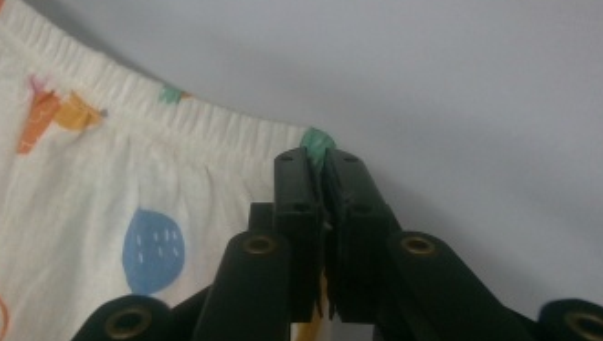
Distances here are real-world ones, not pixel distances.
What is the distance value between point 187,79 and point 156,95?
0.037 m

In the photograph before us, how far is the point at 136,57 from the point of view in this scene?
175 mm

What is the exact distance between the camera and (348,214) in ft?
0.246

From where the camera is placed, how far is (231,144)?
0.401 feet

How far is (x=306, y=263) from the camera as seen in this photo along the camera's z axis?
7.7 centimetres

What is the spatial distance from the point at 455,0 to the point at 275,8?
0.269 ft

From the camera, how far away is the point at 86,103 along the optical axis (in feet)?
0.470

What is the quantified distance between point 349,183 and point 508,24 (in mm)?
137

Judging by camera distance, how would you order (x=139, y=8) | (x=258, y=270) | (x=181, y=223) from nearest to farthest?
(x=258, y=270) → (x=181, y=223) → (x=139, y=8)

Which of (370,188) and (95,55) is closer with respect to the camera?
(370,188)

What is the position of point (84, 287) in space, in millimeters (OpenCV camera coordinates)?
(-63, 34, 112)

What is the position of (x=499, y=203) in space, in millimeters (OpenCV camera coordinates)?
(69, 11, 143)

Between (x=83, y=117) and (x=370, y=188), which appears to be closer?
(x=370, y=188)

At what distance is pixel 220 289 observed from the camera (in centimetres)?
6.0

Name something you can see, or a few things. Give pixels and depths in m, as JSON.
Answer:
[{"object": "shorts", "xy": [74, 199], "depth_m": 0.126}]

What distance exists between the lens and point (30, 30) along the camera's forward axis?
0.504ft

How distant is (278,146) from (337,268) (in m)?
0.050

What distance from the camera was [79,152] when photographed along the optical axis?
136mm
